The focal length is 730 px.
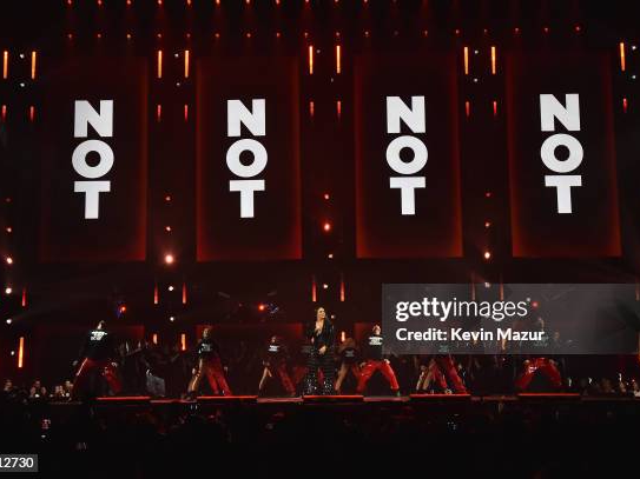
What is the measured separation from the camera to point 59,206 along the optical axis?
50.6 feet

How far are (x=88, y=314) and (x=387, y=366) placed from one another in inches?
251

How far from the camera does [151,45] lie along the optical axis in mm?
15673

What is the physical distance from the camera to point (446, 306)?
1467 centimetres

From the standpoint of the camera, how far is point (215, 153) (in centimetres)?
1558

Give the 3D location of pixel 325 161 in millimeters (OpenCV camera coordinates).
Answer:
(124, -1639, 15438)

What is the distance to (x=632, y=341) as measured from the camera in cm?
1461

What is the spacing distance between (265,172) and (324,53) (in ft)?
9.30

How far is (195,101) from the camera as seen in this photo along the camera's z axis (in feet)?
51.6

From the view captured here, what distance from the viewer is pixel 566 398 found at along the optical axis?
35.5 ft

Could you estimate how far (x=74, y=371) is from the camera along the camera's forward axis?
14.0 metres

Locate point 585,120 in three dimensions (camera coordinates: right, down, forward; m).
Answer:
(5.50, -2.47, 15.21)

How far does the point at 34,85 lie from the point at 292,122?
18.3ft

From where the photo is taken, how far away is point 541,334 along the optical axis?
47.0ft

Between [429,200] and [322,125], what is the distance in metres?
2.76

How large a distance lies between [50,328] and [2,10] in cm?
687

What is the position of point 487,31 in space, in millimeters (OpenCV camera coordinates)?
(3514, -4380, 15397)

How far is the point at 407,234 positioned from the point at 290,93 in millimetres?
3906
